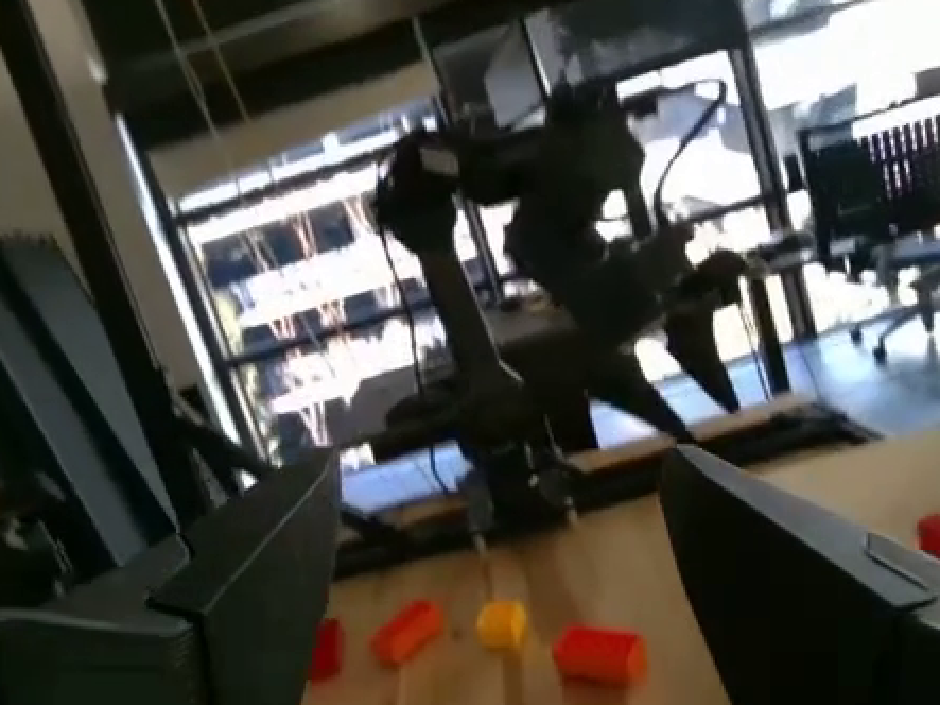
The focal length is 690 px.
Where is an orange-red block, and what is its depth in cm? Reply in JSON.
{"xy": [597, 652], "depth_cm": 50.2}
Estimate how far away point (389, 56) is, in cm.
346.4
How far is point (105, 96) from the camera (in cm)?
335.3
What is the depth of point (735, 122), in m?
3.489
